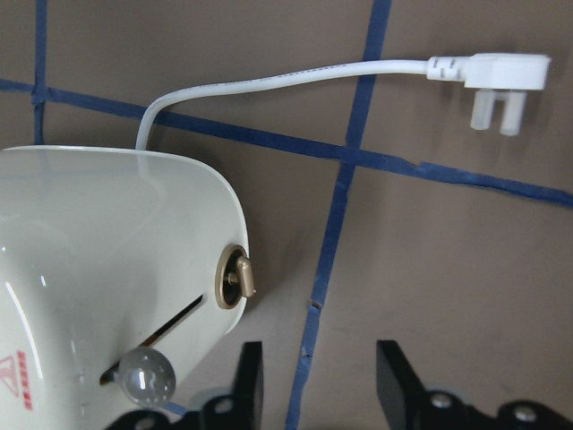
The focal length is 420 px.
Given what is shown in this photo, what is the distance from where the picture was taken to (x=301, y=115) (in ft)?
0.856

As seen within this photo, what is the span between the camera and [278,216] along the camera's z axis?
0.281m

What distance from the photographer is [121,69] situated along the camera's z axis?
0.955ft

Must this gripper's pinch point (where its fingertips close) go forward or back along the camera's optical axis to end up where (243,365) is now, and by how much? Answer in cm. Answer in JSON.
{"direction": "back", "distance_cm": 2.3}

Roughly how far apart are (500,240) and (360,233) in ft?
0.267

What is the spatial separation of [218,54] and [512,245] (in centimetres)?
21.5

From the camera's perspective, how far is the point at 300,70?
10.03 inches

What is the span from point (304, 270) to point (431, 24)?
0.167m

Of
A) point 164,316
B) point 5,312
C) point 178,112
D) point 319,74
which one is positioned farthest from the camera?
point 178,112

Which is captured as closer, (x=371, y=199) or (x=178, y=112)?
(x=371, y=199)

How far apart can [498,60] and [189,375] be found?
305 mm

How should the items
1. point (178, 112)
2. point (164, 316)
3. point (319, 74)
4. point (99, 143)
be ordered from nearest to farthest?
point (164, 316), point (319, 74), point (178, 112), point (99, 143)

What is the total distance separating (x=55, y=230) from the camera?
0.158 meters

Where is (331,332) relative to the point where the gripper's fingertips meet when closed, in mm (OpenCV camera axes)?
(18, 23, 129)

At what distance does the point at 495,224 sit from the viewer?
242 mm

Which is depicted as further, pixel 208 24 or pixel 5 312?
pixel 208 24

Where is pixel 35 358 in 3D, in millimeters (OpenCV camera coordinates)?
(-89, 50, 146)

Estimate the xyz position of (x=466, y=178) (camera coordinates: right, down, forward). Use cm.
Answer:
(10.3, -2.2, 24.1)

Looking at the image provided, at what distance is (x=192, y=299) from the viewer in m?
0.209

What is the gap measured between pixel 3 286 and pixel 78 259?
2.5 centimetres

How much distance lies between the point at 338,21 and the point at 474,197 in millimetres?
129

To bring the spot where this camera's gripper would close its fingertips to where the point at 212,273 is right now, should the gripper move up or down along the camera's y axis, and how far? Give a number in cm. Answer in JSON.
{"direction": "up", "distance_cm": 2.6}

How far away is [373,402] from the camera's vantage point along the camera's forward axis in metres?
0.293

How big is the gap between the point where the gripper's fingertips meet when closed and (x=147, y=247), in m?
0.089

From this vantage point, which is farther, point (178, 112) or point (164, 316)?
point (178, 112)

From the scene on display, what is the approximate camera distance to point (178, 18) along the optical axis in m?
0.270

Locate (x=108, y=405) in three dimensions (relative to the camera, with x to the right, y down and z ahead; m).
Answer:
(-0.068, 0.072, 0.158)
